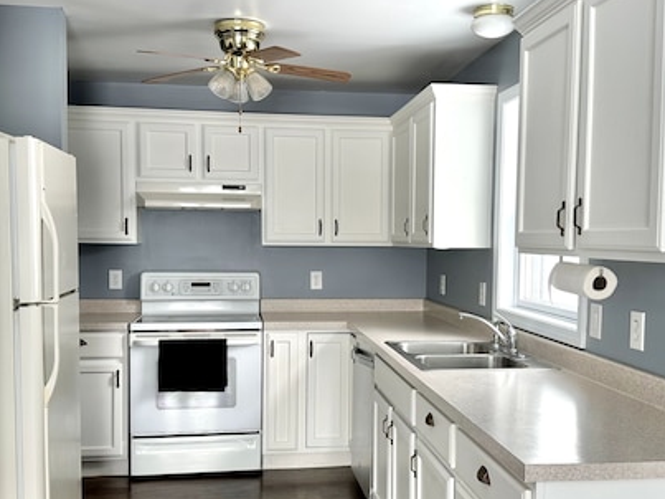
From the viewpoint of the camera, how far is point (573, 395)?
7.27 ft

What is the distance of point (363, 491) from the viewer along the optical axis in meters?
3.74

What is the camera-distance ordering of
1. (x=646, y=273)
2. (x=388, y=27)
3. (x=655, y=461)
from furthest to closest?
(x=388, y=27)
(x=646, y=273)
(x=655, y=461)

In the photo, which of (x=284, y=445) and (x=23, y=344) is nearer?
(x=23, y=344)

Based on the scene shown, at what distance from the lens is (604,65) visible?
1860 mm

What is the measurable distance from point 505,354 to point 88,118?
277cm

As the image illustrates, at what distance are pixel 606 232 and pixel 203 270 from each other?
3304 millimetres

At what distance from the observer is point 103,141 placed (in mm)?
4358

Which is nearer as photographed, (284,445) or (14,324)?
(14,324)

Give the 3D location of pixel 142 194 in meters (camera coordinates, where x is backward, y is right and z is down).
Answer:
(-4.30, -1.10, -0.32)

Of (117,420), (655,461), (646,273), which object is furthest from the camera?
(117,420)

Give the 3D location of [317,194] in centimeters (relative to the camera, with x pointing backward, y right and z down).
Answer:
(-458, -9, -34)

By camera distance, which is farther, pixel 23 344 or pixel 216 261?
pixel 216 261

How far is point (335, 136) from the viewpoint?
4586mm

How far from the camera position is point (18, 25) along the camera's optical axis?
10.8 feet

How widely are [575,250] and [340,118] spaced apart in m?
2.75

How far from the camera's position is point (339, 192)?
4.59 meters

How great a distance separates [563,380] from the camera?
2.45 m

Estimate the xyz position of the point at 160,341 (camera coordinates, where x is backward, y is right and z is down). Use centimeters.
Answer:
(-406, -95, 51)

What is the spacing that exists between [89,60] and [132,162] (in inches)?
23.9

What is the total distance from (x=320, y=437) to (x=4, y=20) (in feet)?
8.82

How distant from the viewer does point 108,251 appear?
15.2 ft

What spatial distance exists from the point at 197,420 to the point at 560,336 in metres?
2.23
